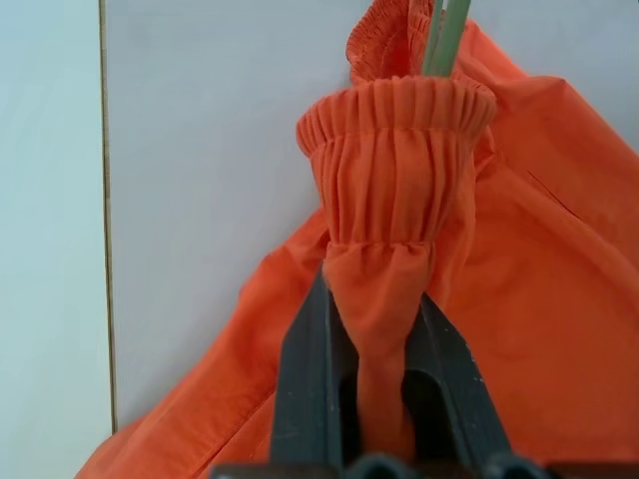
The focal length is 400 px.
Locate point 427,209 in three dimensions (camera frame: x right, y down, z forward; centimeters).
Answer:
(1.8, -0.5, 6.6)

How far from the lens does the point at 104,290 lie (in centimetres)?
27.3

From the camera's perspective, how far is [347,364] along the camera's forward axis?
0.062 metres

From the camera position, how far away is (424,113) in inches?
2.52

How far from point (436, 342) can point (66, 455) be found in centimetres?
28.9

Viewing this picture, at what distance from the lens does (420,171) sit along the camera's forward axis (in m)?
0.063

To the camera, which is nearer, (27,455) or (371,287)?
(371,287)

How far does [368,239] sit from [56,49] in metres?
0.383

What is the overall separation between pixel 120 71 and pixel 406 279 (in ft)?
1.093

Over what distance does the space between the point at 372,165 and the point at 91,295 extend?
0.274m

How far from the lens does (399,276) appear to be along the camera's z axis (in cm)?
6.4

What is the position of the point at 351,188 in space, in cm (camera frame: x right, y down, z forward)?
(0.6, -0.9, 6.7)

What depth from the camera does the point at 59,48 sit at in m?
0.327

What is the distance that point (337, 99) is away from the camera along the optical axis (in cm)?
6.7

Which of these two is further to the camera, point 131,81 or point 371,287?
point 131,81

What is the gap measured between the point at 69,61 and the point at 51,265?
0.566 ft

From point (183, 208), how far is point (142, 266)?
0.050 meters

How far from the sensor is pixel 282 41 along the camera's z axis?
28.6 cm

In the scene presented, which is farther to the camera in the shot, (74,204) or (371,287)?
(74,204)

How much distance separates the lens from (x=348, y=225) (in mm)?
68

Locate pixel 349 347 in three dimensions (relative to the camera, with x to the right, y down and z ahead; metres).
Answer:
(0.005, 0.018, 0.065)
